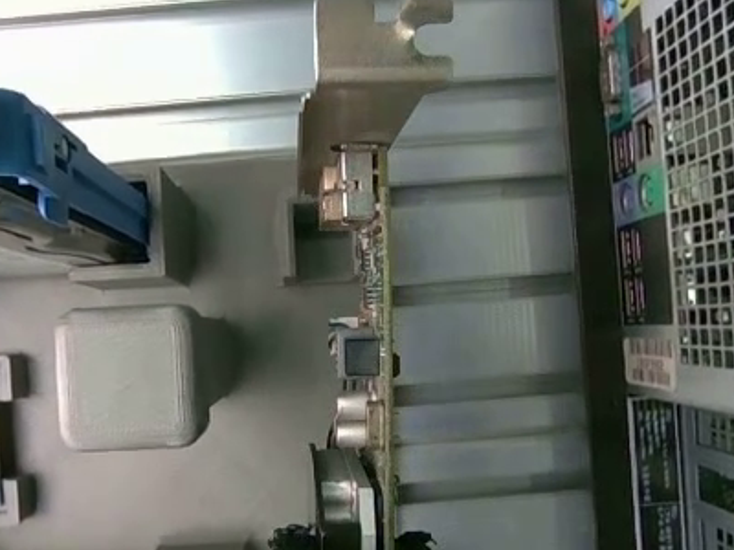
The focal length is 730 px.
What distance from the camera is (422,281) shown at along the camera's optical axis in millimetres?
292

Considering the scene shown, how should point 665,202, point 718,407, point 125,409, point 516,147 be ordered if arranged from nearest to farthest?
point 125,409
point 718,407
point 665,202
point 516,147

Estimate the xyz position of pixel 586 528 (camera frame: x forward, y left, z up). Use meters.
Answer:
(0.289, -0.088, -0.102)

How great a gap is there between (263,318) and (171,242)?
0.049m

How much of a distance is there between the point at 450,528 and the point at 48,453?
0.163 m

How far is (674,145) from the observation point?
23.8cm

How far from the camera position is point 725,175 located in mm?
211

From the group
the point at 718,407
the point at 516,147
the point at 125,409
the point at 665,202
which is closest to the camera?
the point at 125,409

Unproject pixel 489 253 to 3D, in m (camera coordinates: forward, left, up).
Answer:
(0.294, -0.048, 0.008)

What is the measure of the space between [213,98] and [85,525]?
0.177 m

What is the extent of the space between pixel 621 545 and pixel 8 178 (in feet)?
0.813

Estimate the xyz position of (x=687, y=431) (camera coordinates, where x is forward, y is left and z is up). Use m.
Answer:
(0.276, -0.120, -0.059)

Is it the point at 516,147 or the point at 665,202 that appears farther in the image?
the point at 516,147

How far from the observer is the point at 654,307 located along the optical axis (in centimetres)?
25.6

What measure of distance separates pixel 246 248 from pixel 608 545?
7.11 inches

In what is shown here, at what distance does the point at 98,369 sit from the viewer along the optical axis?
0.454ft

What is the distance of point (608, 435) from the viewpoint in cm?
27.7

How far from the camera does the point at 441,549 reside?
0.286 meters

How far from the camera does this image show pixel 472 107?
0.298 metres

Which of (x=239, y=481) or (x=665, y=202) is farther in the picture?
(x=239, y=481)

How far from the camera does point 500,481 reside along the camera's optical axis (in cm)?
28.9
